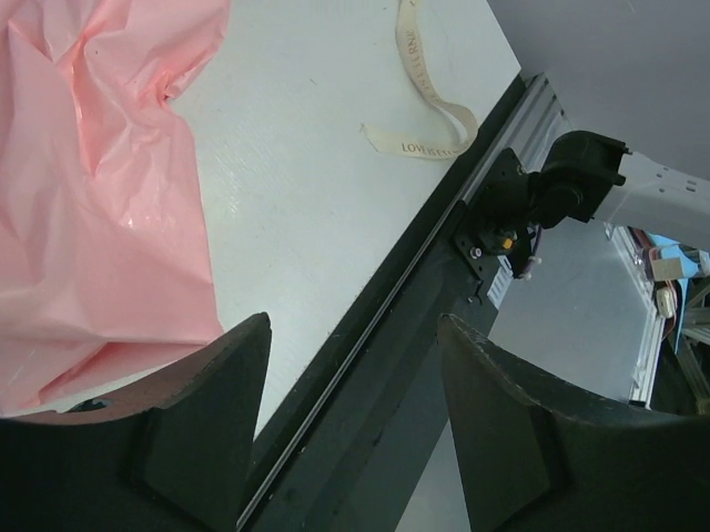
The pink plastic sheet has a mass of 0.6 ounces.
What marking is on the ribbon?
Printed lettering

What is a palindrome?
A palindrome is a word or phrase that reads the same forwards and backwards.

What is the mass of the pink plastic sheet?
0.6 ounces

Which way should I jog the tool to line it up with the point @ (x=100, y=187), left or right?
Left, I think.

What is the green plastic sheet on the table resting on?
The plastic sheet is pink; it's on a white tabletop.

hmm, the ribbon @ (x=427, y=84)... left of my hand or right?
Looks like right.

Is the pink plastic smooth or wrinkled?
Wrinkled

